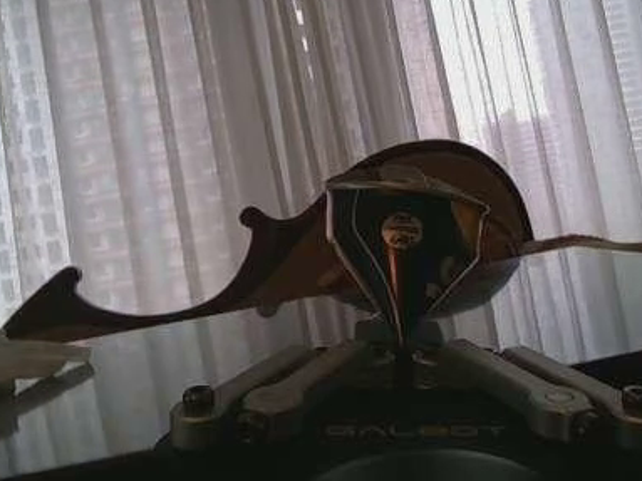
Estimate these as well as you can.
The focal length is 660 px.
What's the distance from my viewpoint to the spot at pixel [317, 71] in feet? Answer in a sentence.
From the look of it, the spot at pixel [317, 71] is 8.3 ft from the camera.
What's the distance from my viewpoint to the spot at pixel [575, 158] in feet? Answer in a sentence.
From the look of it, the spot at pixel [575, 158] is 8.2 ft from the camera.
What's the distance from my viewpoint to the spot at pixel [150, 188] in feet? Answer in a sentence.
From the look of it, the spot at pixel [150, 188] is 8.3 ft from the camera.
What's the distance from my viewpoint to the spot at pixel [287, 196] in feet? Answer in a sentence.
From the look of it, the spot at pixel [287, 196] is 8.3 ft from the camera.
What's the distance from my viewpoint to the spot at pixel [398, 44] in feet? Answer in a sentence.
From the look of it, the spot at pixel [398, 44] is 8.3 ft from the camera.
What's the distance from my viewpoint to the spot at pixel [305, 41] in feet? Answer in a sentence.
From the look of it, the spot at pixel [305, 41] is 8.3 ft from the camera.
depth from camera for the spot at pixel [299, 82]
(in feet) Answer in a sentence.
The camera depth at the spot at pixel [299, 82] is 8.3 ft.
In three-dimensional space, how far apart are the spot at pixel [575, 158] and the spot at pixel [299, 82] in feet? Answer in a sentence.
A string stretched from the spot at pixel [575, 158] to the spot at pixel [299, 82] would measure 3.7 ft.
